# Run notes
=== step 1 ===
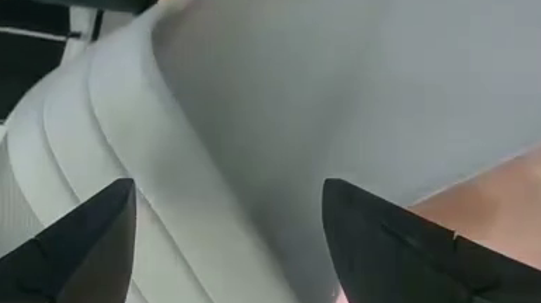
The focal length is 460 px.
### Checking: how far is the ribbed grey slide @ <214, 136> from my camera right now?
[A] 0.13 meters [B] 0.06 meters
A

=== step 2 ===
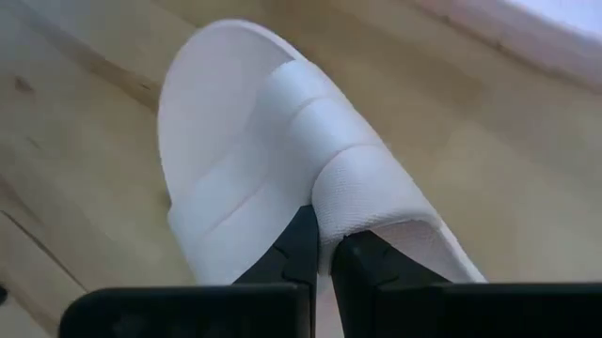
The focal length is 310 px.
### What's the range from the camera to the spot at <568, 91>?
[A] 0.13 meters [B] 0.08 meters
A

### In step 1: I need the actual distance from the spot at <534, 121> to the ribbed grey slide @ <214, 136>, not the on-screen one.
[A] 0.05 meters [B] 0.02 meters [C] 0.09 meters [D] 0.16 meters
C

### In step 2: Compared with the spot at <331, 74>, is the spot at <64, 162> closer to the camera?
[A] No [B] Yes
A

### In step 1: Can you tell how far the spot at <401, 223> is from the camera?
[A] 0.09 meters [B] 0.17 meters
A

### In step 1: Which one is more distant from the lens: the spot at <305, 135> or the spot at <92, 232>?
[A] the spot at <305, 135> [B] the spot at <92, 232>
A

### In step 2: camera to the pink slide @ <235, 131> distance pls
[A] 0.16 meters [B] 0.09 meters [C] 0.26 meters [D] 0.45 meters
A

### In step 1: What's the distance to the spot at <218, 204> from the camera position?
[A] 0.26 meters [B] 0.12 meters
B

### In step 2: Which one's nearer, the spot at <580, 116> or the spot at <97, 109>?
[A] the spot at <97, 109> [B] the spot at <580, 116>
B

